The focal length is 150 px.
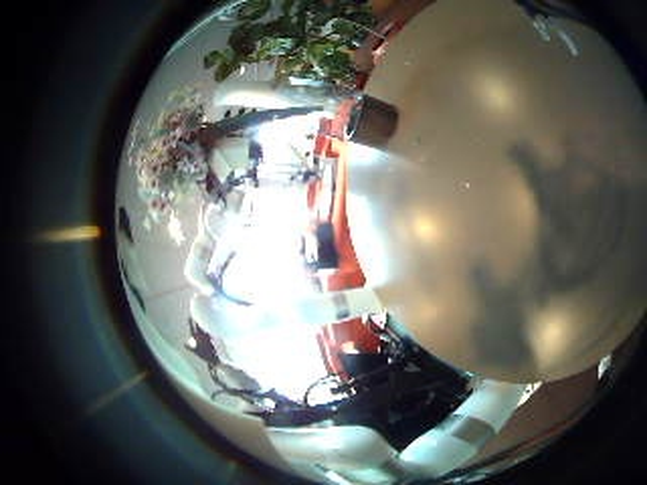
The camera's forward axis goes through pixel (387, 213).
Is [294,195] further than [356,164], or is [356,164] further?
[294,195]

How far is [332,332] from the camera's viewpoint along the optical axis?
57.07 inches

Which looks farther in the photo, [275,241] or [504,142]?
[275,241]

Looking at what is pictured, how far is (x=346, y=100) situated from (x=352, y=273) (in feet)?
5.00

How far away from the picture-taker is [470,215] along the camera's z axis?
174 millimetres

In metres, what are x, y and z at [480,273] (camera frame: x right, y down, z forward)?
(0.110, 0.072, 0.157)

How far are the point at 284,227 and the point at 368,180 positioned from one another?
5.09 metres

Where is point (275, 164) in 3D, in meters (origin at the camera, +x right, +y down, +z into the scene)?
(-3.563, -1.552, 3.972)

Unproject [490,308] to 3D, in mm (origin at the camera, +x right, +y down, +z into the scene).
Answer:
(121, 112, 139)

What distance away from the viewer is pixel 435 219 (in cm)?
22.1

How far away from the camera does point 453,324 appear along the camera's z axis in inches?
6.98

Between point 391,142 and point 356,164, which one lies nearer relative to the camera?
point 391,142

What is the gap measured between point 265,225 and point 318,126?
17.138 feet

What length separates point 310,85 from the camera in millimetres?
216

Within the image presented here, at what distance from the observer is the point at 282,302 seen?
32.4 centimetres

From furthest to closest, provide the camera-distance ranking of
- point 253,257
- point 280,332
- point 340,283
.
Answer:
point 253,257, point 280,332, point 340,283

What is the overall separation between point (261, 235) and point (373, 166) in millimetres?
5250

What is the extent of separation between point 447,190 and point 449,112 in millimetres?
124

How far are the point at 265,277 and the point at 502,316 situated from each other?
5448mm

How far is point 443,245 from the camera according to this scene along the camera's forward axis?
206 mm

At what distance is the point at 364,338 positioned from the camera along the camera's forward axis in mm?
1626

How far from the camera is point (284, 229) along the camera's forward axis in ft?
13.92

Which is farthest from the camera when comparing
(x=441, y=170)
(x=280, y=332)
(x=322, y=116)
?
(x=280, y=332)
